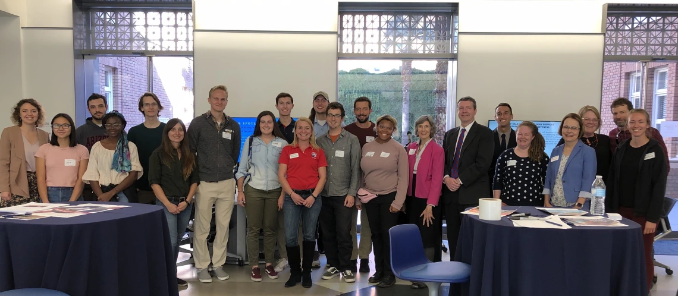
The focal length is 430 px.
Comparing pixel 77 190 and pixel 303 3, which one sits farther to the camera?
pixel 303 3

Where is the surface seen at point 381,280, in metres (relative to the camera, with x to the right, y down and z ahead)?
(0.36, 1.12, 3.65)

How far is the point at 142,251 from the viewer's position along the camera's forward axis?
244 cm

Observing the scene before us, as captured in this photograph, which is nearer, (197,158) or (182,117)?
(197,158)

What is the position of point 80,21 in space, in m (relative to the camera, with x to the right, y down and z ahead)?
(-3.33, -1.64, 5.57)

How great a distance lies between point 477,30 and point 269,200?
3.47 metres

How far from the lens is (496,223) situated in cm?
231

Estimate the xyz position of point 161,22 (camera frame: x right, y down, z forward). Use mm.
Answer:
(-2359, -1664, 5746)

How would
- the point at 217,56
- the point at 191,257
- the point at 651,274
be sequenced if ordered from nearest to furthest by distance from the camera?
the point at 651,274
the point at 191,257
the point at 217,56

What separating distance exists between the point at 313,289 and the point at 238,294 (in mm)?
608

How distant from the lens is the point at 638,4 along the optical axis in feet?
17.4

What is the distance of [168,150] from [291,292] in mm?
1500

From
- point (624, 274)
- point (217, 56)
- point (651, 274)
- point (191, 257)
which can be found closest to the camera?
point (624, 274)

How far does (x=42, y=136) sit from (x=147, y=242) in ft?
6.10

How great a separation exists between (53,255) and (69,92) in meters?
4.10

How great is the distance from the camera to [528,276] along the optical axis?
2211 mm

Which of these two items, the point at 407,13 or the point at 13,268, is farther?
the point at 407,13

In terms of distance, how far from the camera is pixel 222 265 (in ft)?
13.3

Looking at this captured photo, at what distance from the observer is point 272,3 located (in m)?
5.42

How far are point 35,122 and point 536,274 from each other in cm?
387

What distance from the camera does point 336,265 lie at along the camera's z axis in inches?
151

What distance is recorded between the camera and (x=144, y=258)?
2449 mm

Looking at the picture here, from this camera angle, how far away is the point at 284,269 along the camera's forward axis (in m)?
4.10
